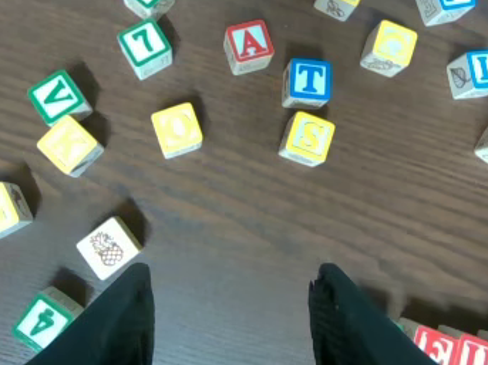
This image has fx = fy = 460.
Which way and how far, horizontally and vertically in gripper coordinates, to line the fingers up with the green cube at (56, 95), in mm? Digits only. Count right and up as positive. (-119, -50)
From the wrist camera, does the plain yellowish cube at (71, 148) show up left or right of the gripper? left
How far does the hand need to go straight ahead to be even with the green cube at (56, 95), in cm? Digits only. 22.7
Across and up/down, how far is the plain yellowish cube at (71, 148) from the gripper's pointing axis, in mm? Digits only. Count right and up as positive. (-106, -79)
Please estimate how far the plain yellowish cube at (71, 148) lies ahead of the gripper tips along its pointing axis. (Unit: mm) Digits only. 205
